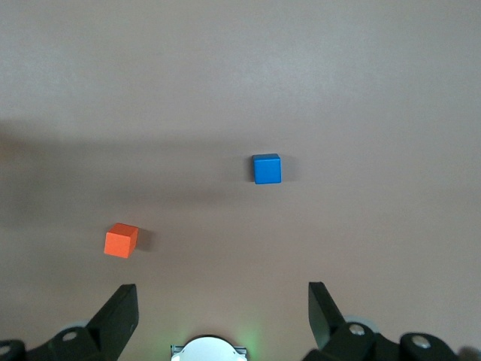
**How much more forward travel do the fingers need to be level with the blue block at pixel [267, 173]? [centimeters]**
39.1

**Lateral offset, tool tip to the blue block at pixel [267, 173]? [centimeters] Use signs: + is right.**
6.3

